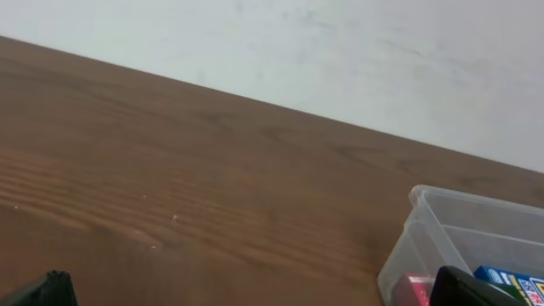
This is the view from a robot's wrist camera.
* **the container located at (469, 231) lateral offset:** Right: 19.6cm.
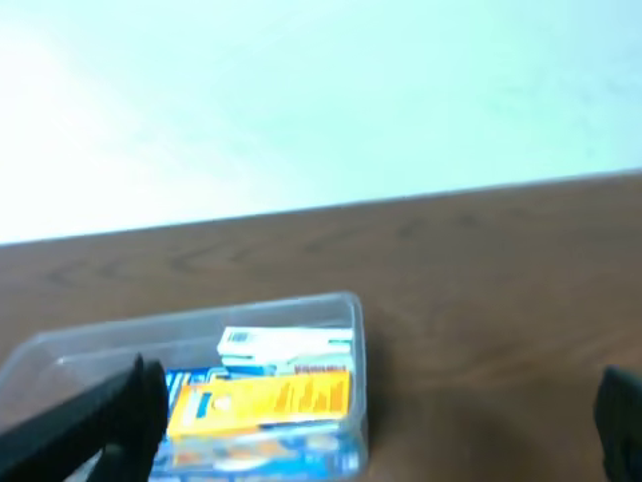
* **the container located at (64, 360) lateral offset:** Left: 30.2cm.
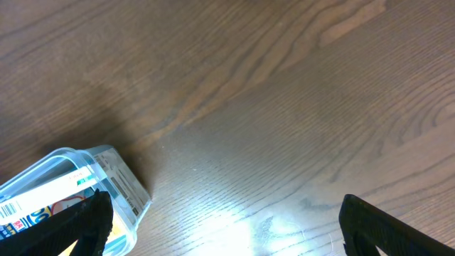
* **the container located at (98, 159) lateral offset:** Left: 15.4cm.
